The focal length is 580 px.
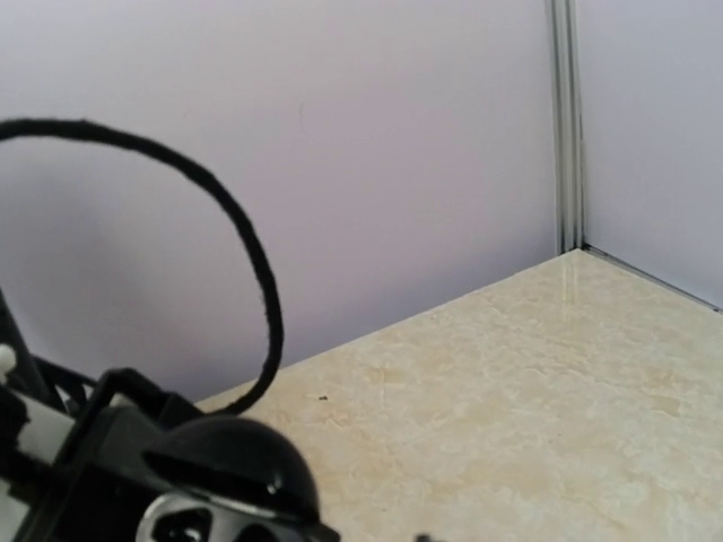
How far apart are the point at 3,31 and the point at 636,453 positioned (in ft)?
2.44

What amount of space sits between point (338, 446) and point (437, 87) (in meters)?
0.47

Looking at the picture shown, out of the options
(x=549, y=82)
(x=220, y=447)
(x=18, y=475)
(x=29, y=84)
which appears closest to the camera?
(x=220, y=447)

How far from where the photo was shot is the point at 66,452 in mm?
178

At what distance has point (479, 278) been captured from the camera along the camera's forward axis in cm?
89.5

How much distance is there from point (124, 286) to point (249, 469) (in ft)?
1.94

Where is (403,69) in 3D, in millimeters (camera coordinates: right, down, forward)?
(62, -260, 716)

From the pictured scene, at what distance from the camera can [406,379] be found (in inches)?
26.22

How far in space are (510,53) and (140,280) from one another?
58.5 cm

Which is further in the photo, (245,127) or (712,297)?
(712,297)

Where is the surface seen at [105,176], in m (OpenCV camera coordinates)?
(-0.277, -0.105, 0.603)

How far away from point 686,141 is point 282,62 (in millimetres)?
521

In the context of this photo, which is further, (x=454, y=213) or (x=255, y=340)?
(x=454, y=213)

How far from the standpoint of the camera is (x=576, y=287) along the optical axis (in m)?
0.79

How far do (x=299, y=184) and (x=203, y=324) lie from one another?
21.4cm

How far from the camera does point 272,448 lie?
0.12 m

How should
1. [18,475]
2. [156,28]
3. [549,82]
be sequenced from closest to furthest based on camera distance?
[18,475]
[156,28]
[549,82]

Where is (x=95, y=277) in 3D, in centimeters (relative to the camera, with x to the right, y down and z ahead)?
(-30.2, 0.7, 63.5)

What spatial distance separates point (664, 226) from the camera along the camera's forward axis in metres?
0.76

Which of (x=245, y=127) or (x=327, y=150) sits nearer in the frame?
(x=245, y=127)

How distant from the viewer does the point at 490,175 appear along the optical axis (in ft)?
2.74

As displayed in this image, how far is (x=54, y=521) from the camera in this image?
15.3 centimetres

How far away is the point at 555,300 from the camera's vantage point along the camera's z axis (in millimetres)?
765
